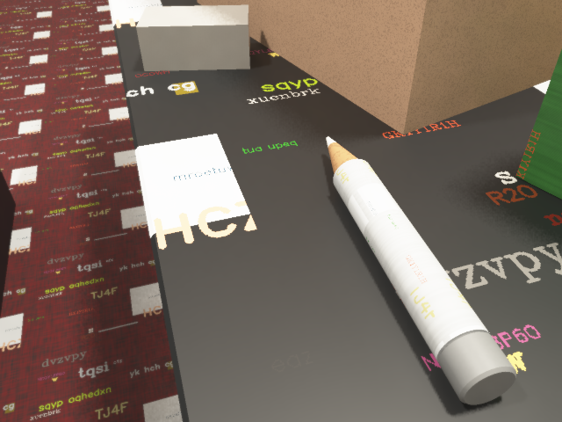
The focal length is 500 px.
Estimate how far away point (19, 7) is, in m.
2.515
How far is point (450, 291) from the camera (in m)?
0.161
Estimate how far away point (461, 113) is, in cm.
28.5
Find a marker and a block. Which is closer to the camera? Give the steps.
Marker: pixel (422, 285), depth ≈ 16.4 cm
Block: pixel (194, 38), depth ≈ 31.8 cm
Comparison: 16.4 < 31.8
Answer: marker
